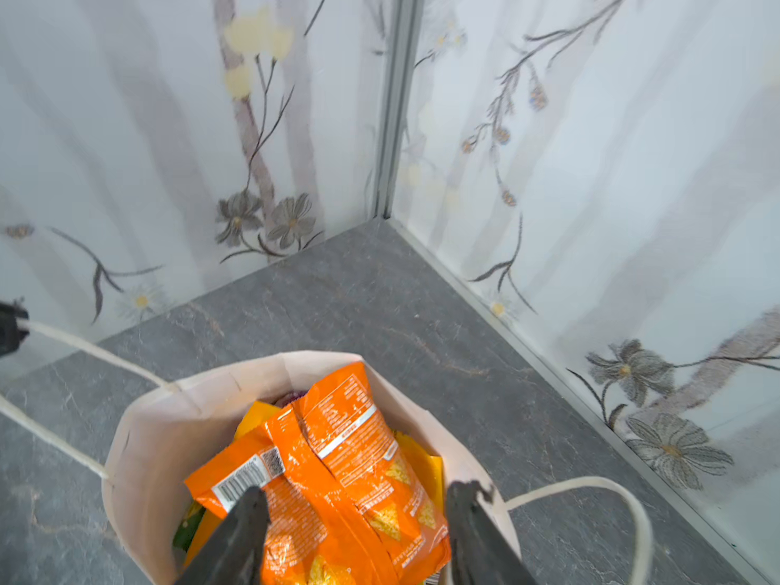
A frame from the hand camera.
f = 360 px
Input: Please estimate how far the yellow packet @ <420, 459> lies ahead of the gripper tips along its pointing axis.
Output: The yellow packet @ <420, 459> lies ahead of the gripper tips, along the gripper axis, by 11.6cm.
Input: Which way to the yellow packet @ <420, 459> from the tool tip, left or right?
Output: Aligning the TCP with the yellow packet @ <420, 459> requires a shift to the right.
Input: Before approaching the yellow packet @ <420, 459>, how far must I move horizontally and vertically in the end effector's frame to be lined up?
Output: Aligning the claw with the yellow packet @ <420, 459> in the gripper's frame takes 4.8cm right and 11.2cm down.
